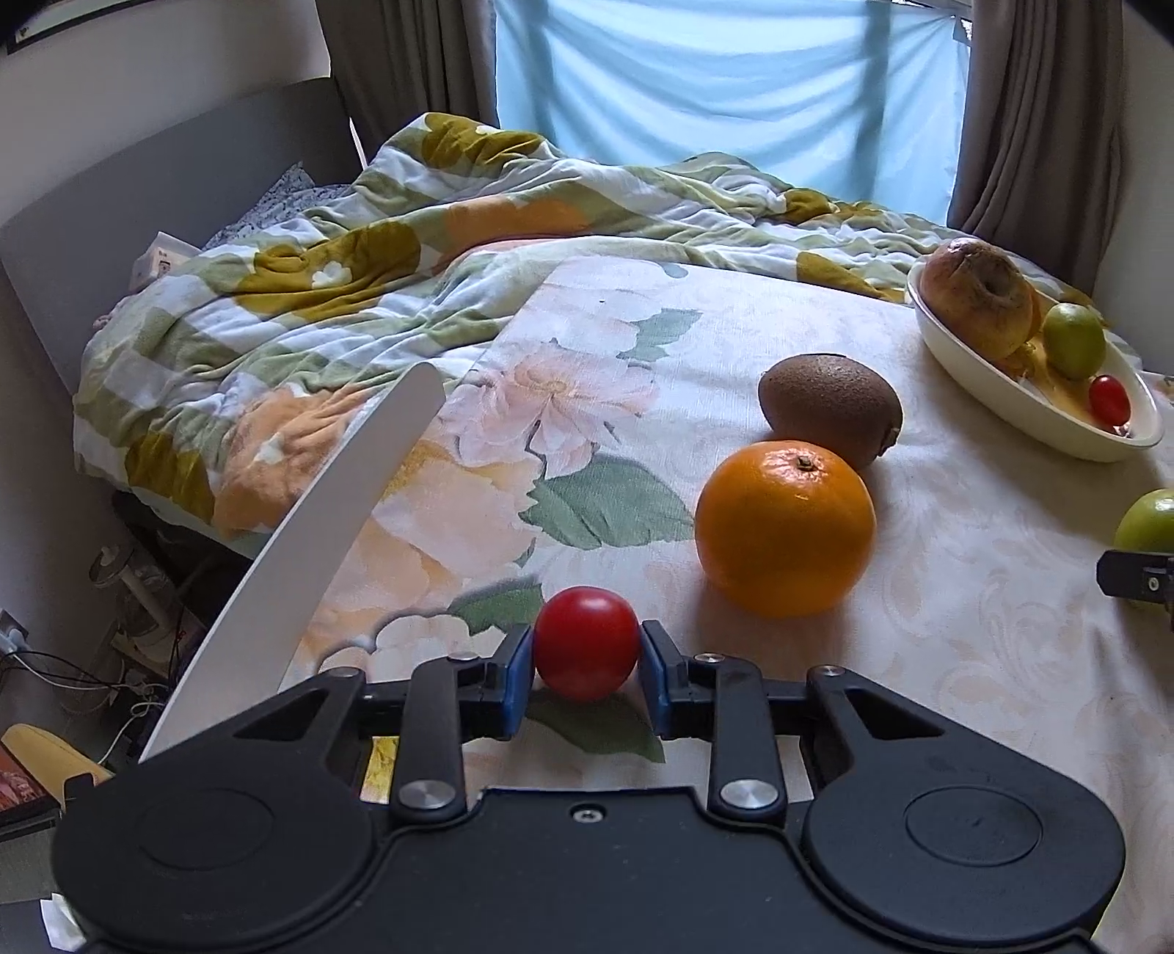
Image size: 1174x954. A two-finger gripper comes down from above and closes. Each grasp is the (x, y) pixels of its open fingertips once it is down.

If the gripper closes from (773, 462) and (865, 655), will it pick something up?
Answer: Yes

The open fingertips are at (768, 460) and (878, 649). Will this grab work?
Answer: Yes

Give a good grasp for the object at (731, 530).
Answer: [[651, 539], [890, 550]]

